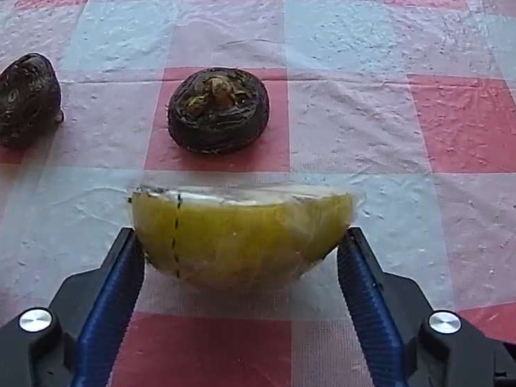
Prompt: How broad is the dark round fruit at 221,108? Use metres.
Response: Approximately 0.038 m

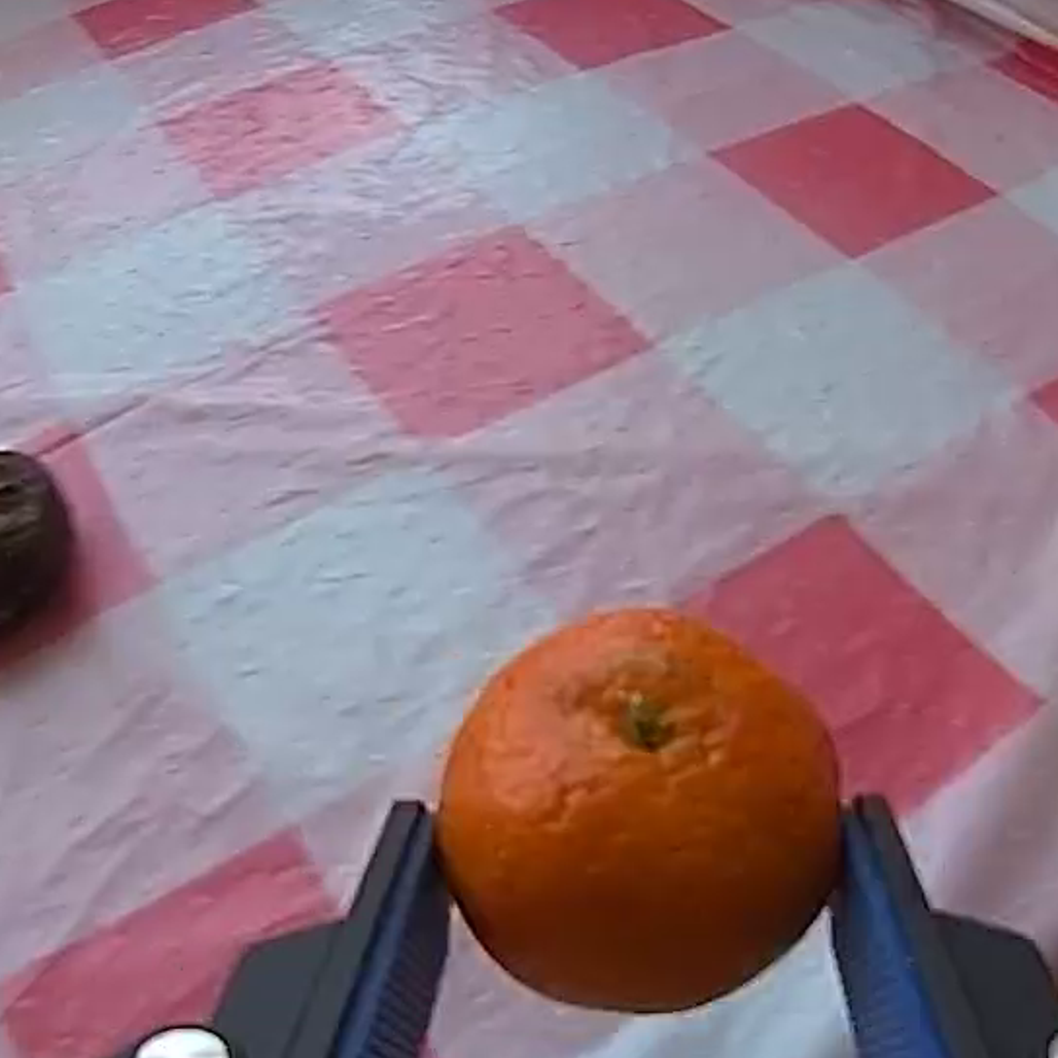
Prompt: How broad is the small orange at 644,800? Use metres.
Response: Approximately 0.037 m

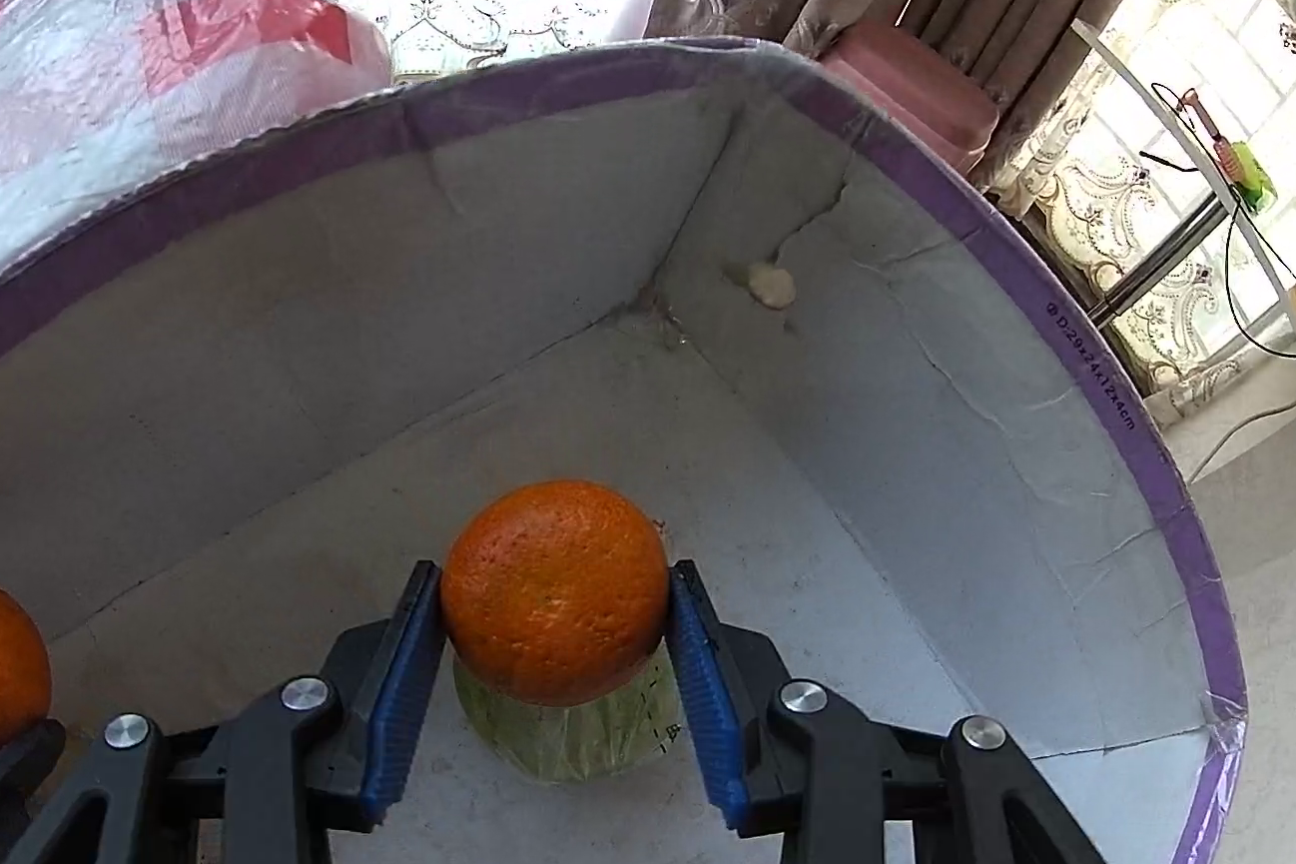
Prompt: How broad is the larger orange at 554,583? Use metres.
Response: Approximately 0.040 m

